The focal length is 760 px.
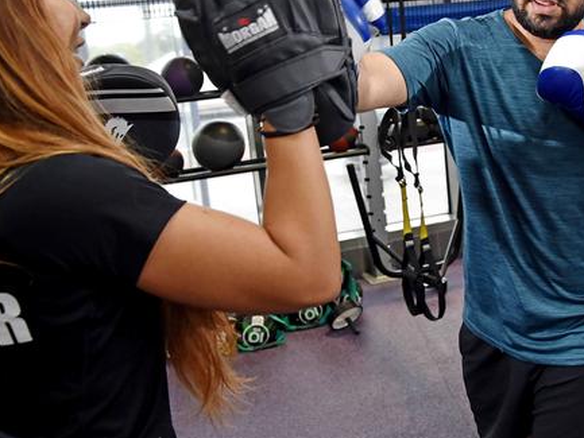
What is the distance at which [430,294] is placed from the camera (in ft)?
14.5

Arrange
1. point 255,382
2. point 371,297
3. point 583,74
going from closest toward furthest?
point 583,74, point 255,382, point 371,297

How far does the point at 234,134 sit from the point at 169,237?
118 inches

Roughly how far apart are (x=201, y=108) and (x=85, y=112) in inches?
194

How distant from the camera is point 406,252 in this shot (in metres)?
2.52

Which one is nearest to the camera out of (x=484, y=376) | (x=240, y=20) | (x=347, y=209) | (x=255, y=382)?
(x=240, y=20)

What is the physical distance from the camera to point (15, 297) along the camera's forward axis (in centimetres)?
85

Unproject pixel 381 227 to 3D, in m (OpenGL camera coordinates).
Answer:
(0.52, -0.05, -4.43)

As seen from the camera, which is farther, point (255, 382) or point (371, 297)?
point (371, 297)

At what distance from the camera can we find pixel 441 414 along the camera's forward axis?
2.95m

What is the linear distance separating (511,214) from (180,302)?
1057 mm

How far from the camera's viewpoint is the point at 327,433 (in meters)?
2.87

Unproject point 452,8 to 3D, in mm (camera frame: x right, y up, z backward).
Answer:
(865, 1134, -4049)

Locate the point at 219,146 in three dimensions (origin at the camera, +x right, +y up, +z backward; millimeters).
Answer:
(-356, 357, -3685)

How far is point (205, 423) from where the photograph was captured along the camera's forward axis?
9.98 ft

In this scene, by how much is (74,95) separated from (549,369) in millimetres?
1244

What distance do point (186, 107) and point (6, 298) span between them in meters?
4.29

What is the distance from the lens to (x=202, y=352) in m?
1.07

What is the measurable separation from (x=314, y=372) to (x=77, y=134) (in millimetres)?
2765

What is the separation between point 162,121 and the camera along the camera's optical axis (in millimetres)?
1933

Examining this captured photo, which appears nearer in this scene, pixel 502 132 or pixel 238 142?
pixel 502 132

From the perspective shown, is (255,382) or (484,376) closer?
(484,376)

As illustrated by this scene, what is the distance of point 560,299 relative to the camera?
1.67 metres
